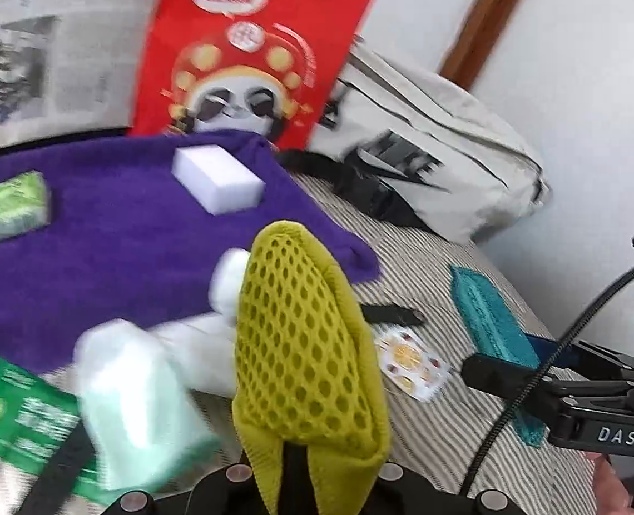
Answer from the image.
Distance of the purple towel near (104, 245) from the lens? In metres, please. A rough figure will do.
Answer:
0.22 metres
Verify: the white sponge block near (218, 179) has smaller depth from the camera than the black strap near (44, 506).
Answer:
No
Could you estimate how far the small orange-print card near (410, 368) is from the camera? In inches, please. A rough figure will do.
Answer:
10 inches
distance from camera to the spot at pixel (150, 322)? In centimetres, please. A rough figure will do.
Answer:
18 centimetres
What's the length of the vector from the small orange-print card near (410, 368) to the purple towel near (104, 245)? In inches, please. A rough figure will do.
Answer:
10 inches
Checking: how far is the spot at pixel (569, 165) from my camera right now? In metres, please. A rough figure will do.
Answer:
0.47 metres
